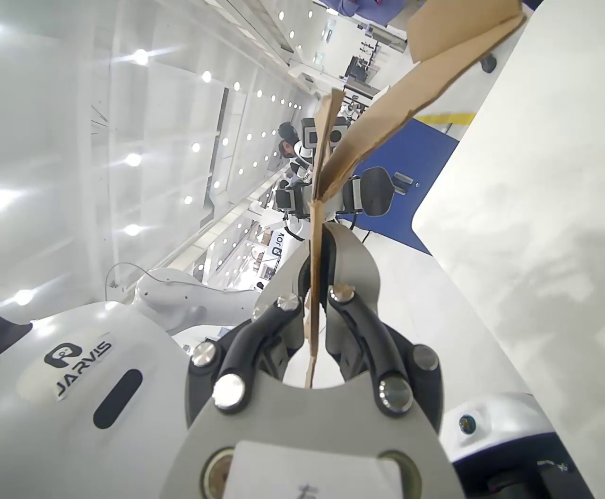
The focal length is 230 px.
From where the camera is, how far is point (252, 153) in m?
6.508

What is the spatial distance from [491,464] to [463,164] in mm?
730

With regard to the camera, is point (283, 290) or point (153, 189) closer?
point (283, 290)

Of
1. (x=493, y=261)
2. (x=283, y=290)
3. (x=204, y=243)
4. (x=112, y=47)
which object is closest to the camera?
(x=283, y=290)

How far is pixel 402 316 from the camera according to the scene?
1662 millimetres

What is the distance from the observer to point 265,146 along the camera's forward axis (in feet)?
22.247

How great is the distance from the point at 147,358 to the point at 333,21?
7.726m

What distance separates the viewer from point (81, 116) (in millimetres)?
2610

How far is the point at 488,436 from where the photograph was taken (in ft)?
1.705

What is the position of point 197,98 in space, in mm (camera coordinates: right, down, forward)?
(-2229, -2663, 4215)

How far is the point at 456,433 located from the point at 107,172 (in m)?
4.543

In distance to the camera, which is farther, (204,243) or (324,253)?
(204,243)

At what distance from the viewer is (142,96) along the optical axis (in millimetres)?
3256

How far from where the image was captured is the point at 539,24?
1.405 feet

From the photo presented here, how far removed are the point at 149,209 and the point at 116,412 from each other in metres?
4.759

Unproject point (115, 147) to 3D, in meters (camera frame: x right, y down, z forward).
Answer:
(-2.938, -1.324, 3.140)

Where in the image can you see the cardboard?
[378,118]

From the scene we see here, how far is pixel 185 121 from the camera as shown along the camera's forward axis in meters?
4.129
